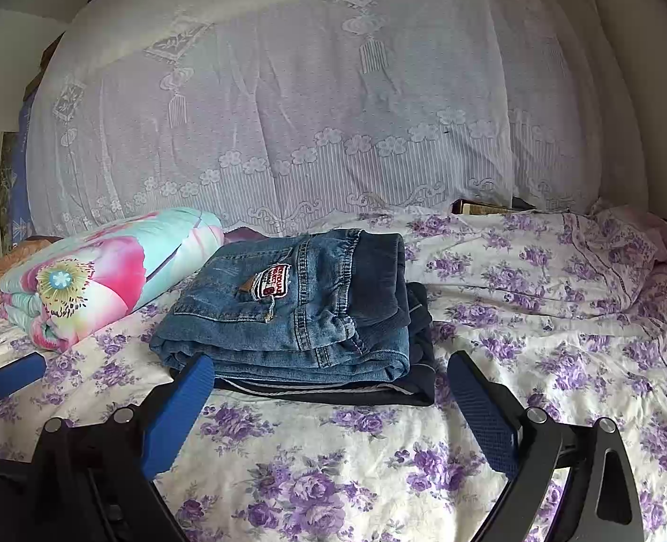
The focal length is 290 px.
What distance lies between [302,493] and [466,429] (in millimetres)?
130

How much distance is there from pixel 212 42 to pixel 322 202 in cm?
48.4

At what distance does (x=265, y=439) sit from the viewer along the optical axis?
7.26 inches

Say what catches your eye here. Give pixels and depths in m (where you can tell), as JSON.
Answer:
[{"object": "dark garment", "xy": [330, 393], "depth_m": 0.229}, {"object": "rumpled pillow", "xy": [604, 253]}]

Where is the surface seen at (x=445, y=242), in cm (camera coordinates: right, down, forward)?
(17.0, -4.3, 41.8)

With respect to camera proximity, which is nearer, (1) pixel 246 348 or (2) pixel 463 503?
(2) pixel 463 503

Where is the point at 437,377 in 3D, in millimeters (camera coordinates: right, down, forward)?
(100, 101, 253)

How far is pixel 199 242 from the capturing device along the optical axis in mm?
519

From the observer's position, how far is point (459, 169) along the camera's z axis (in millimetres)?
448

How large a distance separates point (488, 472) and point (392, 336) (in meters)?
0.134

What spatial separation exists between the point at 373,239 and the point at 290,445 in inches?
7.78

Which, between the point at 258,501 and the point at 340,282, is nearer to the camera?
the point at 258,501

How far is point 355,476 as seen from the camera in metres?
0.152

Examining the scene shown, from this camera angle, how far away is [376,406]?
8.73 inches

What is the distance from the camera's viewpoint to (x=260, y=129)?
0.535 metres

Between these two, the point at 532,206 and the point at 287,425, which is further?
the point at 532,206

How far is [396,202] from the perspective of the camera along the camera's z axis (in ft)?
1.626

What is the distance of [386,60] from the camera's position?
43.0cm
